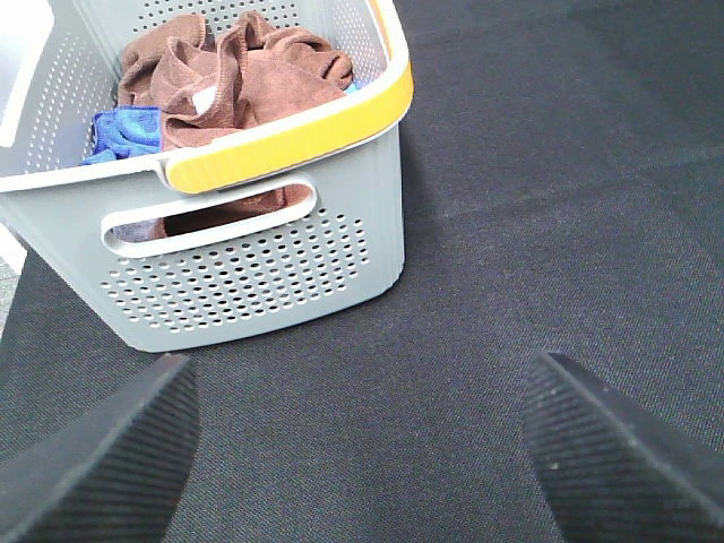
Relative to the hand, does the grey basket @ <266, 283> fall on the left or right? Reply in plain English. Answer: Relative to my fingers, the grey basket @ <266, 283> is on my left.
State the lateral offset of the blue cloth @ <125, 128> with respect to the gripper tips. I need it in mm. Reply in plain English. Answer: The side-to-side move that centers the gripper on the blue cloth @ <125, 128> is 196 millimetres to the left.
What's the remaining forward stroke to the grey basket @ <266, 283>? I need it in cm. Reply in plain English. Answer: Moving straight along its axis, the tool tip reaches the level of the grey basket @ <266, 283> after 24.3 centimetres.
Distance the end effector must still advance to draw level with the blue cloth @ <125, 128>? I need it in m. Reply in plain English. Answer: The remaining forward travel before the fingers are even with the blue cloth @ <125, 128> is 0.388 metres.
